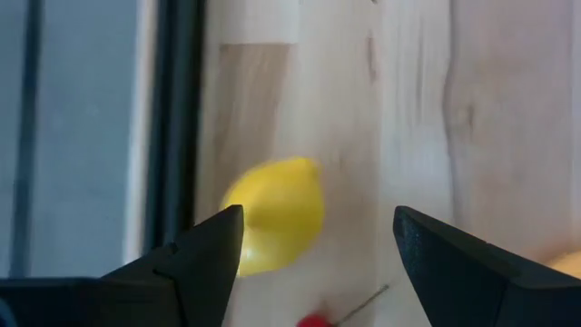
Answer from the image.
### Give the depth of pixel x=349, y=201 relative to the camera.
151 mm

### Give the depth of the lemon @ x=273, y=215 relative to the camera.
132 mm

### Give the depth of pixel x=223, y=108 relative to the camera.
162 mm

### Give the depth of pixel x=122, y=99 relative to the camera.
170 mm

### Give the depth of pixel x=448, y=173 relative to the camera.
144 mm

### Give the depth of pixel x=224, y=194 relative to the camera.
160 mm

